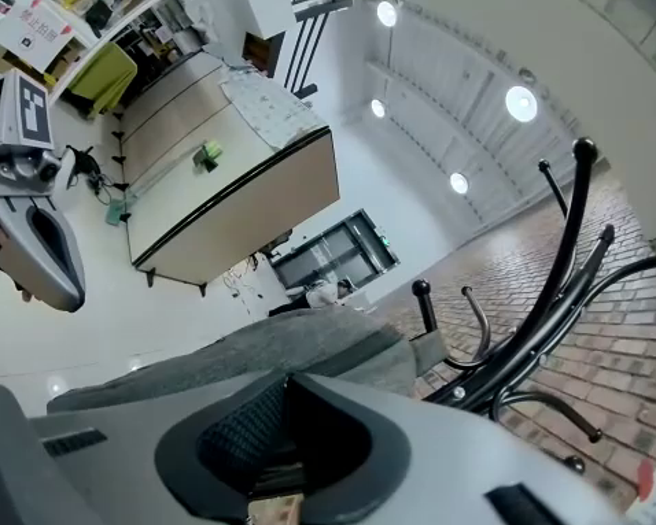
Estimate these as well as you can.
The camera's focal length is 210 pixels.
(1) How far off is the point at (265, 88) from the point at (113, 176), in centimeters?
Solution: Just about 149.4 cm.
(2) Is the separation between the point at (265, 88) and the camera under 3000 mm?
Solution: Yes
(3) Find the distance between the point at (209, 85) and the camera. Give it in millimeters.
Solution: 1346 mm or so.
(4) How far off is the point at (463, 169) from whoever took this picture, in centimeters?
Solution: 381.6 cm, roughly.
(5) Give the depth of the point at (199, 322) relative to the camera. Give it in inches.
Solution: Its depth is about 60.2 in.
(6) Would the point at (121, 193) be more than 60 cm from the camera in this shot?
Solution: Yes
